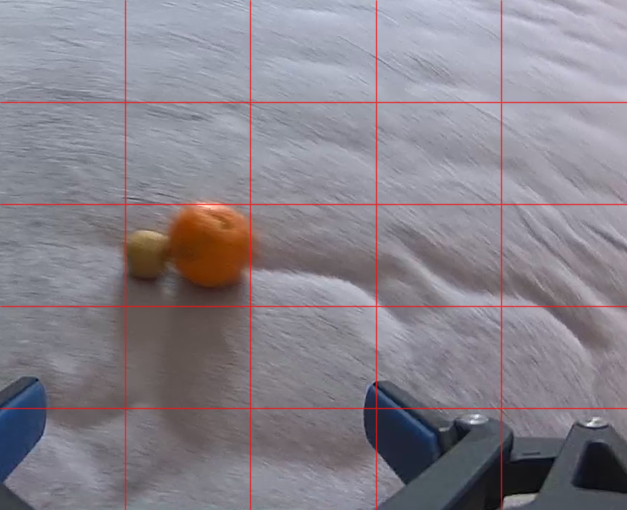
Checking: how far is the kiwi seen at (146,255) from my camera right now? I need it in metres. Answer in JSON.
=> {"answer_m": 0.289}
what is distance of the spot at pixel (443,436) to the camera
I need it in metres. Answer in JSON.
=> {"answer_m": 0.099}
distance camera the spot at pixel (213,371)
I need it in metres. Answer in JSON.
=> {"answer_m": 0.267}
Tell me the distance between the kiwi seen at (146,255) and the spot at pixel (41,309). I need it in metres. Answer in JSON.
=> {"answer_m": 0.066}
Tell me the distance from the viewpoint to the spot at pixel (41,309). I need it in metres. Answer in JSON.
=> {"answer_m": 0.270}
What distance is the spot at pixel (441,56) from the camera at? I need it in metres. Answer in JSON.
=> {"answer_m": 0.510}
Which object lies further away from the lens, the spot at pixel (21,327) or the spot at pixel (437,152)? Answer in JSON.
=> {"answer": "spot at pixel (437,152)"}
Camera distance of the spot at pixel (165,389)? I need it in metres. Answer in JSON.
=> {"answer_m": 0.256}
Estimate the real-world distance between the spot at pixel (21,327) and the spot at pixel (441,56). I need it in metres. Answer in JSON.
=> {"answer_m": 0.448}
